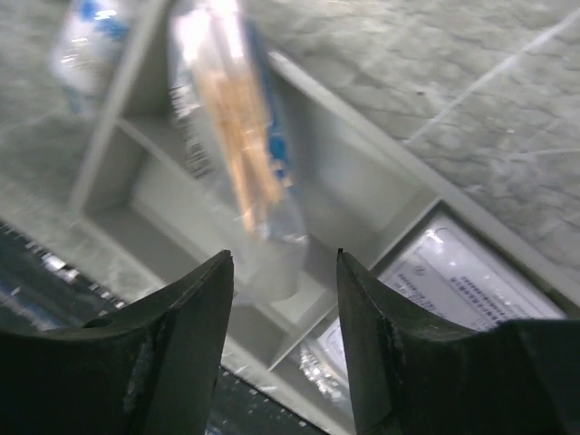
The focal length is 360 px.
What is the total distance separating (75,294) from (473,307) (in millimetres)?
280

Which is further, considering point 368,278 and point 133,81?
point 133,81

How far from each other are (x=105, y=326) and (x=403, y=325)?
0.061 meters

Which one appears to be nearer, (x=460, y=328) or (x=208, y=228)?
(x=460, y=328)

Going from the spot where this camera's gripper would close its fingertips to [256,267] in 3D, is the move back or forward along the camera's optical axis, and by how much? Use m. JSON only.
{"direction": "forward", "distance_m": 0.019}

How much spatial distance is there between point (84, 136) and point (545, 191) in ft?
0.860

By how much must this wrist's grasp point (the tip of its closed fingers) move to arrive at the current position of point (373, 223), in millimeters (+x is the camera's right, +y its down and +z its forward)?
(46, -14, 40)

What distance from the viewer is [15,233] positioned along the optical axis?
0.908 feet

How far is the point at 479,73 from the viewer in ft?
0.506

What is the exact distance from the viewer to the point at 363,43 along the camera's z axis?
16.4cm

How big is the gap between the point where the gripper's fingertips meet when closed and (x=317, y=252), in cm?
4.5

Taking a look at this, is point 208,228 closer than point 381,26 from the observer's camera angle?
No

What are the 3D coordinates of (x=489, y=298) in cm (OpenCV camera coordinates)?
(8.3, 3.6, 15.1)

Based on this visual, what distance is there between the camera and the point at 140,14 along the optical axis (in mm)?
169

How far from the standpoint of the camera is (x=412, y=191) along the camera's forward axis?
17.8 cm

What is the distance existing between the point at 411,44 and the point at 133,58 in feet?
0.414

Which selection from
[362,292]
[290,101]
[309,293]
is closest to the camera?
[362,292]

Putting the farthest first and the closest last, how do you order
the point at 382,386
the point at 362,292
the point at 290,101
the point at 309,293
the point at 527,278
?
the point at 309,293 → the point at 290,101 → the point at 527,278 → the point at 362,292 → the point at 382,386

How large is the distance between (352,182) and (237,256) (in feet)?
0.228

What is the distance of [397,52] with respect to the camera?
0.528 ft

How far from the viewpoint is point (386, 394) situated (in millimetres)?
64

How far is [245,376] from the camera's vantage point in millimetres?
253

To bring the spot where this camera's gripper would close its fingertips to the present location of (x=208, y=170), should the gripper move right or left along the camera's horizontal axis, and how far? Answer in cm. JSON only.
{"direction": "left", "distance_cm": 3.3}

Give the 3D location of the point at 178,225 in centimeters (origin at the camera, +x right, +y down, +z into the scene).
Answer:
(-7.5, 0.6, 22.7)

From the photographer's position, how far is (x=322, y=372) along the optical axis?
201 mm

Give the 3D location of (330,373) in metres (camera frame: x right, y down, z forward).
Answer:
(0.019, 0.088, 0.198)

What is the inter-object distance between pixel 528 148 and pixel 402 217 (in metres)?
0.063
